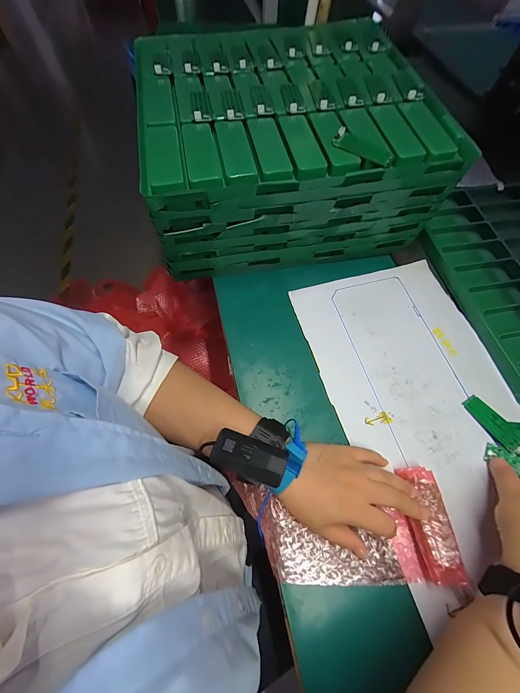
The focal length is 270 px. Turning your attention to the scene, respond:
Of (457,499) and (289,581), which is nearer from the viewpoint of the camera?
(289,581)

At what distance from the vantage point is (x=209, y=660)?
0.156m

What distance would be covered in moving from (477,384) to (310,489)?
273 millimetres

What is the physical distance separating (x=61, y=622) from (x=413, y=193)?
499 millimetres

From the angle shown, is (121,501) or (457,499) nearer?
(121,501)

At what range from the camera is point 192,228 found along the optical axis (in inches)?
13.40

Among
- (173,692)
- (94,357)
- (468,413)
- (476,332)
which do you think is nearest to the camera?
(173,692)

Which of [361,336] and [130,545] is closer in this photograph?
[130,545]

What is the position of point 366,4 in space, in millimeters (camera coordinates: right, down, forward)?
(374, -1195, 954)

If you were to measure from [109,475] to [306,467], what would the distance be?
0.186 m

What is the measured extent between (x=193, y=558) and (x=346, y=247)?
0.424 meters

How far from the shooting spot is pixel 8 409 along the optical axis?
149 millimetres

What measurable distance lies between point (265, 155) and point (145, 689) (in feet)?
1.693

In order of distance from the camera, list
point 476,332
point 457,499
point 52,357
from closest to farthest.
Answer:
1. point 52,357
2. point 457,499
3. point 476,332

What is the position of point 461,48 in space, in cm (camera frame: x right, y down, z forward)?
(56.8, -84.0, 76.8)

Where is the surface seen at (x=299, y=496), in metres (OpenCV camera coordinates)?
(0.039, 0.149, 0.270)

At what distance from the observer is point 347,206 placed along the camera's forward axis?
13.85 inches

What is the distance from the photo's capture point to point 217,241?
36.4cm

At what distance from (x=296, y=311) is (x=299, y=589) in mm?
326

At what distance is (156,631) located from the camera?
139 mm

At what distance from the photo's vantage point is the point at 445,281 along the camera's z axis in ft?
1.418

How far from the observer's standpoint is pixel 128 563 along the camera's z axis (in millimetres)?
150

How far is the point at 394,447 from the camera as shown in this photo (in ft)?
1.093
